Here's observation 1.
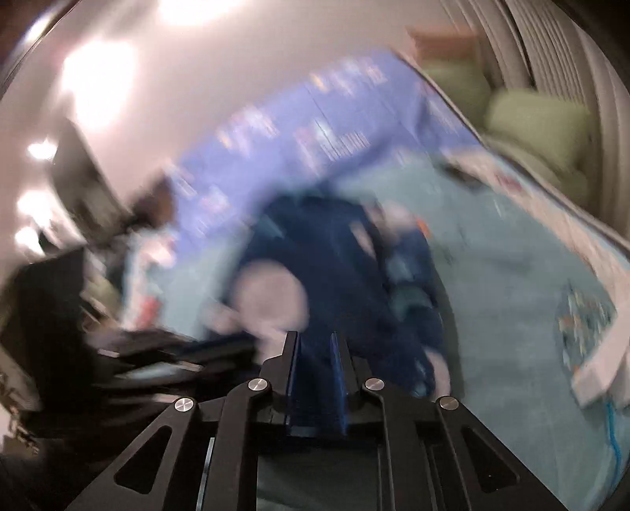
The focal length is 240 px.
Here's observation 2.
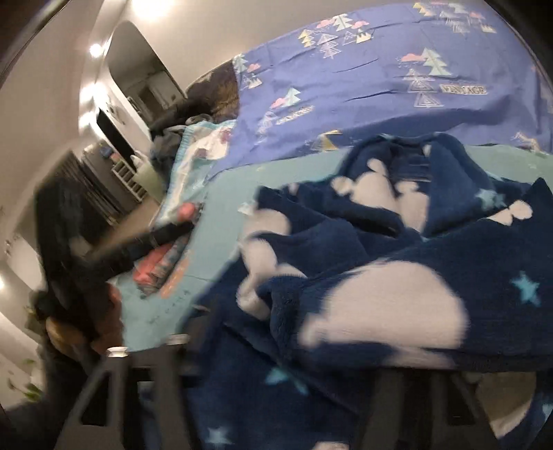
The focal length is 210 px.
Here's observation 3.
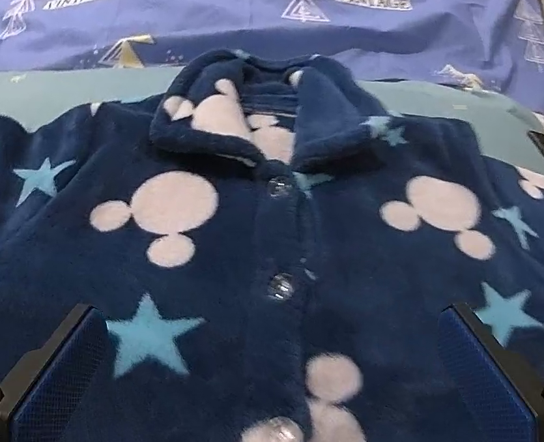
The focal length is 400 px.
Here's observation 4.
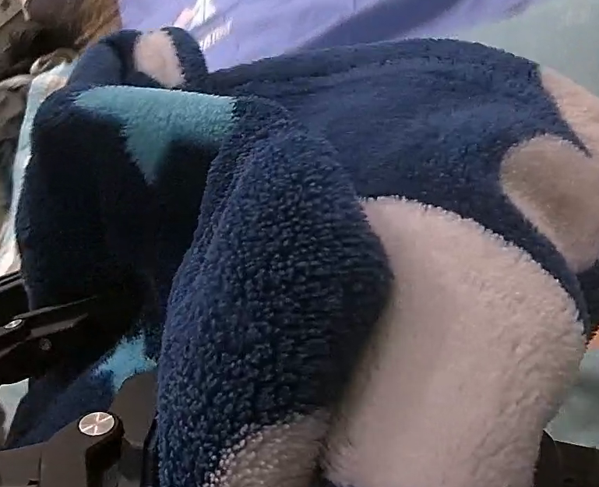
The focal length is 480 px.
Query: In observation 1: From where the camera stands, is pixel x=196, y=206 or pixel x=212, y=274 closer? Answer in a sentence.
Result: The closer one is pixel x=212, y=274.
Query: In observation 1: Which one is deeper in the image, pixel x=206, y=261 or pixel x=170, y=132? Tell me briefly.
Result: Probably pixel x=170, y=132.
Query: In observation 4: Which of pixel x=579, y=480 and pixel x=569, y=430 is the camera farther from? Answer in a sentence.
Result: The farther one is pixel x=569, y=430.
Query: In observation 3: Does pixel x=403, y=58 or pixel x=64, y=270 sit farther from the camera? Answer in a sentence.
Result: Pixel x=403, y=58 is deeper.
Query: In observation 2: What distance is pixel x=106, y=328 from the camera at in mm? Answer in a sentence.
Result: That's 129 mm.
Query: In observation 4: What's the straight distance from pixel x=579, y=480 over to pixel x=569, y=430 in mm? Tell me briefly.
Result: Estimated: 106 mm.
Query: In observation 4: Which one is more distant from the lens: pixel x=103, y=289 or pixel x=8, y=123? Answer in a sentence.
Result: Pixel x=8, y=123 is the more distant one.
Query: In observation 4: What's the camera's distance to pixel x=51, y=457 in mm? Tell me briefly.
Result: Depth: 68 mm.
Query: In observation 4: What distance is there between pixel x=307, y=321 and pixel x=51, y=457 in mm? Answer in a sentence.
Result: I get 52 mm.
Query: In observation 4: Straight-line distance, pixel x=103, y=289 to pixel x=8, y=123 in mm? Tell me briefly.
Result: Approximately 1348 mm.
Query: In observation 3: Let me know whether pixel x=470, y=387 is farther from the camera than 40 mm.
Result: yes
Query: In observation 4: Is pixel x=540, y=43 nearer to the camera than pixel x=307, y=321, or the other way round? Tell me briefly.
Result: pixel x=307, y=321
